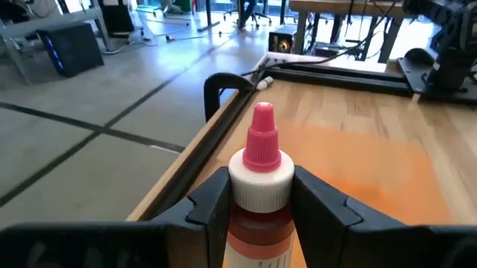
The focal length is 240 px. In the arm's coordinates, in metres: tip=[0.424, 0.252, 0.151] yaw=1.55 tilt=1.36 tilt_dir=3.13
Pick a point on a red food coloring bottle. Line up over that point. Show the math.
Red food coloring bottle: pixel (260, 187)
Going straight down, the gripper lands at: (262, 178)
Error right in the image: about -0.003 m
Error up in the image: about -0.018 m
Image right, in the arm's axes = (cos(yaw), sin(yaw)) = (cos(1.55), sin(1.55)) = (0.021, 1.000)
Image up, in the arm's axes = (-sin(yaw), cos(yaw)) = (-1.000, 0.021)
Move = error right * image right + error up * image up = -0.003 * (0.021, 1.000) + (-0.018) * (-1.000, 0.021) = (0.018, -0.003) m
Target = tip + move = (0.424, 0.252) + (0.018, -0.003) = (0.442, 0.249) m
Distance to move = sqrt(0.018^2 + (-0.003)^2) = 0.018 m
Lined up before the move (within 0.02 m)? 0.018 < 0.02, so yes
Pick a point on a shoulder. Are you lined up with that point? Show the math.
Shoulder: pixel (257, 212)
Going straight down, the gripper lands at: (262, 178)
Error right in the image: about -0.004 m
Error up in the image: about -0.019 m
Image right, in the arm's axes = (cos(yaw), sin(yaw)) = (cos(1.55), sin(1.55)) = (0.021, 1.000)
Image up, in the arm's axes = (-sin(yaw), cos(yaw)) = (-1.000, 0.021)
Move = error right * image right + error up * image up = -0.004 * (0.021, 1.000) + (-0.019) * (-1.000, 0.021) = (0.019, -0.004) m
Target = tip + move = (0.424, 0.252) + (0.019, -0.004) = (0.443, 0.248) m
Distance to move = sqrt(0.019^2 + (-0.004)^2) = 0.019 m
Lined up (within 0.02 m)? 0.019 < 0.02, so yes
